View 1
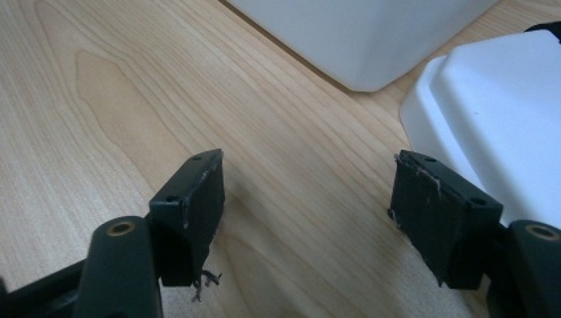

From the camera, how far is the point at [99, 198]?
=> 0.109 metres
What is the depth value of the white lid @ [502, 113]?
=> 0.093 metres
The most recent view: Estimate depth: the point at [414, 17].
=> 0.101 metres
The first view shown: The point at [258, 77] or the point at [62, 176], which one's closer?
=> the point at [62, 176]
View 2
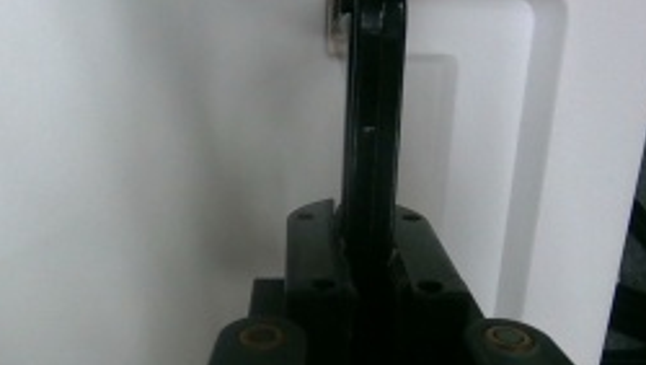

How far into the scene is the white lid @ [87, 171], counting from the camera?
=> 0.170 metres
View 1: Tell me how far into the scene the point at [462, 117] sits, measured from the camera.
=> 0.096 metres
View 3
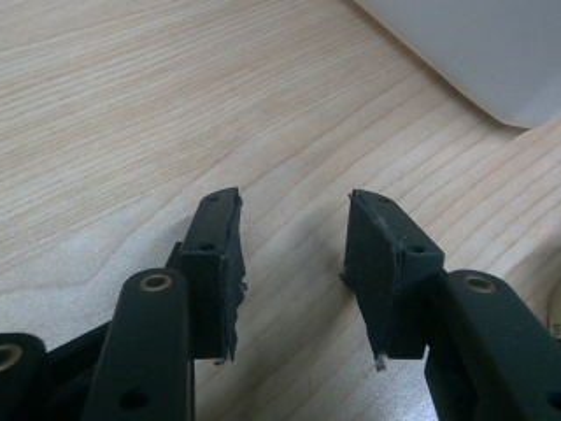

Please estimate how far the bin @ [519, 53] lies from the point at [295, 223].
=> 0.084 metres
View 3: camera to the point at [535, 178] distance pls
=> 0.133 metres
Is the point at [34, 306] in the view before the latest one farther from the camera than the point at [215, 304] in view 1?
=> yes
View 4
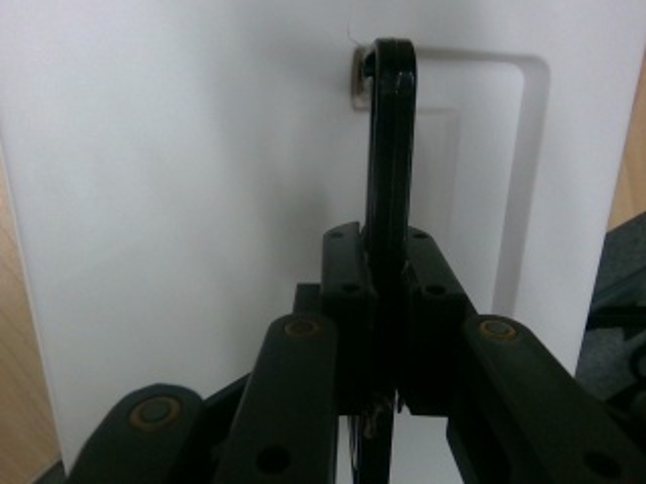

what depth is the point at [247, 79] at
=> 0.161 metres
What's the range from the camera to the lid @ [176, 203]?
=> 0.168 metres
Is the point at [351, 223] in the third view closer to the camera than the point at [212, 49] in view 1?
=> yes
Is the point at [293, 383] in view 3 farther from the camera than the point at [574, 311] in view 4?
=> no
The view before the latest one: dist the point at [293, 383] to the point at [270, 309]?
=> 0.019 metres
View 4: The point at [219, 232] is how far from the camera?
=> 0.175 metres
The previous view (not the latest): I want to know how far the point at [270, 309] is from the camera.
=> 0.105 metres
